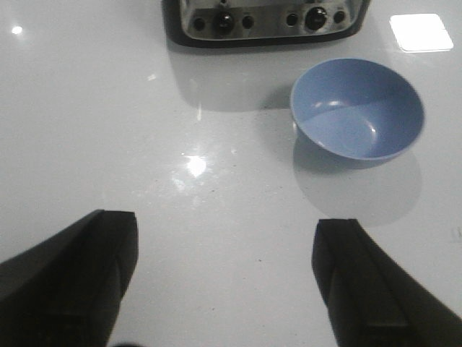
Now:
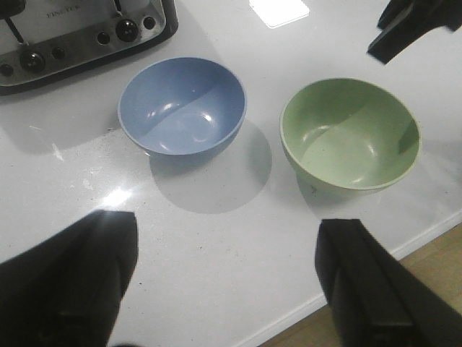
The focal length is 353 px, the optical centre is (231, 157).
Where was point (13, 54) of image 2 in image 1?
[211, 11]
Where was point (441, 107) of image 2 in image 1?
out of view
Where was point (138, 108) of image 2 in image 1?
[304, 95]
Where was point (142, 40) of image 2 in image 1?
[324, 31]
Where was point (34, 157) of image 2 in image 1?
[195, 108]
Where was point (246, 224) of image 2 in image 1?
hidden
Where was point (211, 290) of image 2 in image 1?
hidden
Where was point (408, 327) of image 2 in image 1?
on the gripper
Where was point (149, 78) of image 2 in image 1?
[325, 70]
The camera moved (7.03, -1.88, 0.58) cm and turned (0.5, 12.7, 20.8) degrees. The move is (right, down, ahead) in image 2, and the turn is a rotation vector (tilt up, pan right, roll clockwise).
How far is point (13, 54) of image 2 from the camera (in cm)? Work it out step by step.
Same point in image 1: (211, 11)
Lens distortion: small
With the camera's turn undone = (211, 11) rotated by (-0.5, -12.7, -20.8) degrees = (78, 39)
Disparity in x = 78 − 13 = 65 px
Pixels from centre = 78 − 231 = -153 px
Depth = (focal length × move right − pixels from centre × move ahead) / disparity = (353 × 7.03 − (-153) × 0.58) / 65 = (2481.59 − (-88.74)) / 65 = 2570.33 / 65 = 39.5 cm
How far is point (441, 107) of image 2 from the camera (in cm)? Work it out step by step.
Same point in image 1: out of view, so can't triangulate
Estimated depth ≈ 42.7 cm
